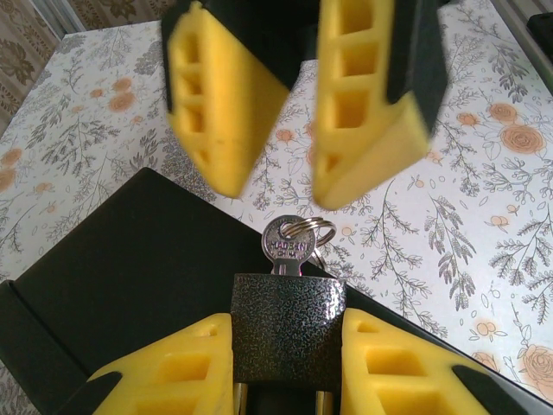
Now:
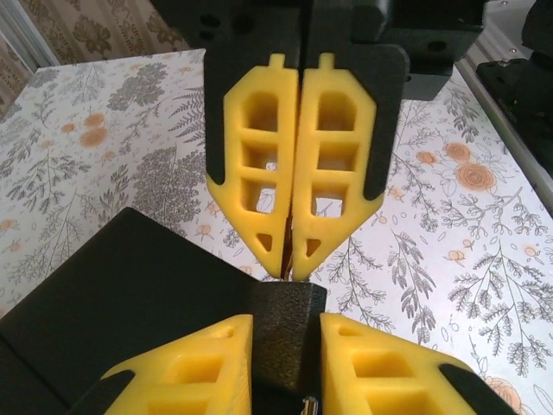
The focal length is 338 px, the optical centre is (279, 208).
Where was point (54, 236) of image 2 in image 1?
[87, 198]
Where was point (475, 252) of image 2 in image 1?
[520, 217]
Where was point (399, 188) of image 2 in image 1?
[437, 151]
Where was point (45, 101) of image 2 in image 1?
[73, 67]
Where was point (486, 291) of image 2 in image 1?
[531, 258]
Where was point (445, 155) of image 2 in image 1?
[489, 116]
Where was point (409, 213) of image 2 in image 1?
[448, 176]
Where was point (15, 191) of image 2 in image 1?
[49, 155]
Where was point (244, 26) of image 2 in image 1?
moved
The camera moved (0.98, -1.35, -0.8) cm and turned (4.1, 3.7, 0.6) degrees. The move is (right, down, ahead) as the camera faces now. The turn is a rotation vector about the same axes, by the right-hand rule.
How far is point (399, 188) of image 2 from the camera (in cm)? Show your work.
Same point in image 1: (437, 151)
Lens distortion: small
Corrected for the turn = (437, 151) rotated by (-4.1, -3.7, -0.6) degrees = (409, 175)
Disparity in y = 175 - 188 = -13 px
Pixels from centre = 175 - 208 = -33 px
Depth = (focal length × move down - pixels from centre × move ahead) / disparity = (338 × (-1.35) - (-33) × (-0.8)) / (-13) = (-456.3 - 26.4) / (-13) = -482.7 / (-13) = 37.1 cm
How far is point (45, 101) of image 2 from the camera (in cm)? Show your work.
Same point in image 1: (73, 67)
Lens distortion: small
Corrected for the turn = (73, 67) rotated by (-4.1, -3.7, -0.6) degrees = (47, 92)
Disparity in y = 92 - 101 = -9 px, too small to triangulate
Depth ≈ 54.4 cm
